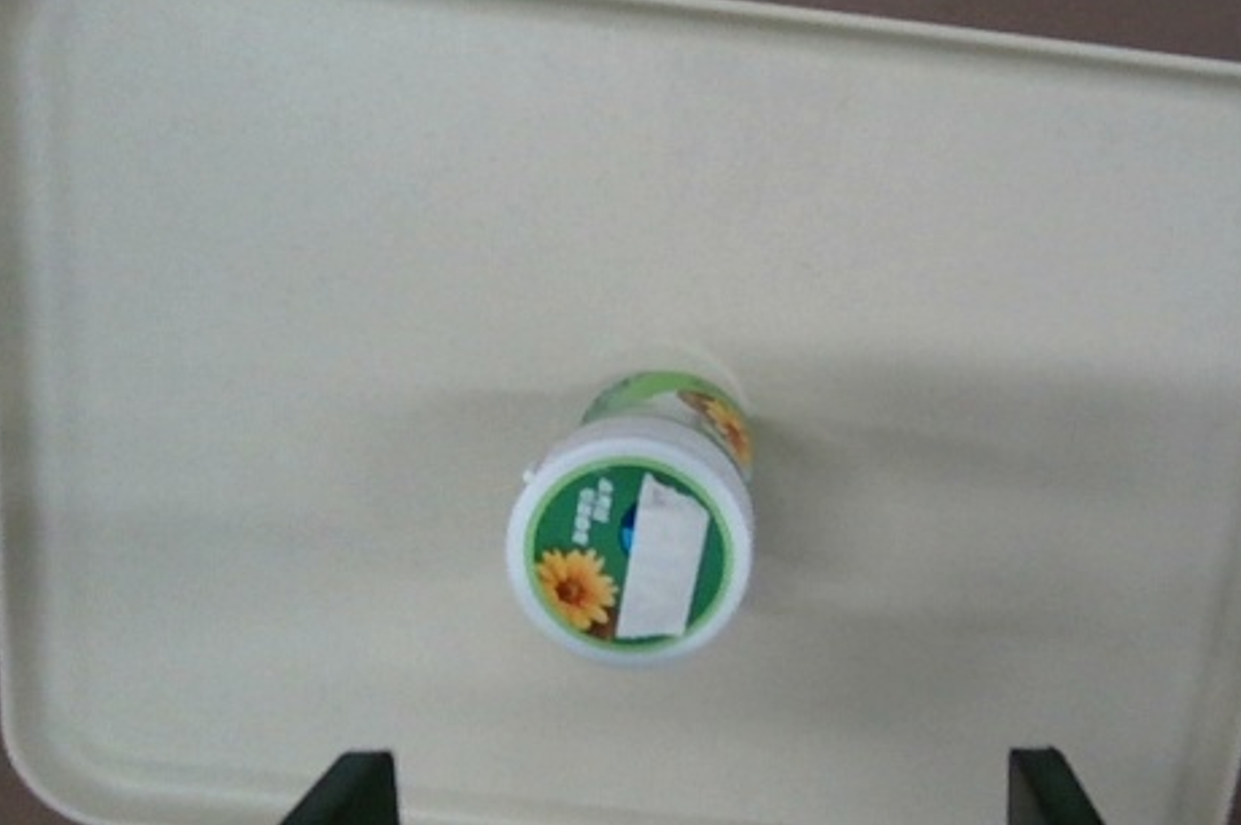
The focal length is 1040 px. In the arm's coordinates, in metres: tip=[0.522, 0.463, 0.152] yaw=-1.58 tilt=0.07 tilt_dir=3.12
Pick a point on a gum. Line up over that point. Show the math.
Gum: at (635, 551)
Spot straight below the gripper: (730, 576)
Offset right in the image ≈ -0.020 m
Offset up in the image ≈ 0.007 m
Image right, in the arm's axes = (cos(yaw), sin(yaw)) = (cos(-1.58), sin(-1.58)) = (-0.009, -1.000)
Image up, in the arm's axes = (-sin(yaw), cos(yaw)) = (1.000, -0.009)
Move = offset right × image right + offset up × image up = -0.020 × (-0.009, -1.000) + 0.007 × (1.000, -0.009) = (0.007, 0.020) m
New position = tip + move = (0.522, 0.463) + (0.007, 0.020) = (0.529, 0.483) m
Length of the move = √(0.007² + 0.020²) = 0.021 m
Lined up before the move (within 0.02 m)? 0.021 ≥ 0.02, so no
